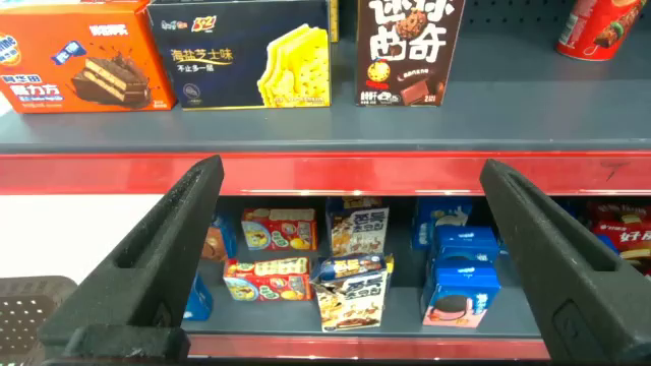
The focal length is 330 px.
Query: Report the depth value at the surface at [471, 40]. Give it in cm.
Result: 48.9 cm.
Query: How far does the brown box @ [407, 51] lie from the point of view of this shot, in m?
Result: 0.315 m.
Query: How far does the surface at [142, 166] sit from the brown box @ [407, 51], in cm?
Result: 26.8 cm.
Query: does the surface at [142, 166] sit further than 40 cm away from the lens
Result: Nope.
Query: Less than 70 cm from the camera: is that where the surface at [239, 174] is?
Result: Yep.
